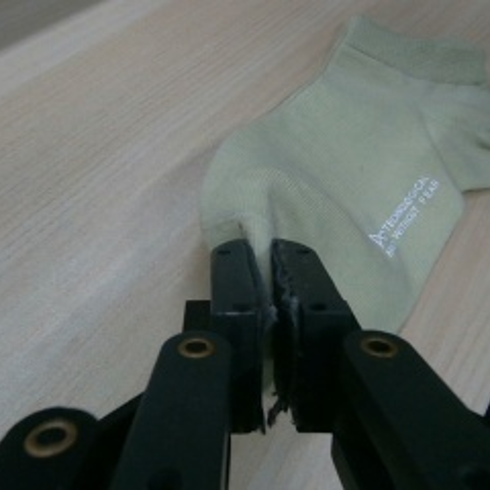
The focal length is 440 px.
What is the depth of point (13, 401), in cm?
11.4
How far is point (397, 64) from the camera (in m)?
0.20
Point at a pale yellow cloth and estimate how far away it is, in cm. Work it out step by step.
Position in the image: (344, 174)
Endpoints: (287, 101), (447, 234)
Apparent span = sqrt((447 - 287)^2 + (234 - 101)^2) = 208 px
True span: about 8.0 cm
Distance from the camera = focal length * true span / apparent span = 440 * 8.0 / 208 = 16.9 cm
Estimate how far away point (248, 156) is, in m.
0.14
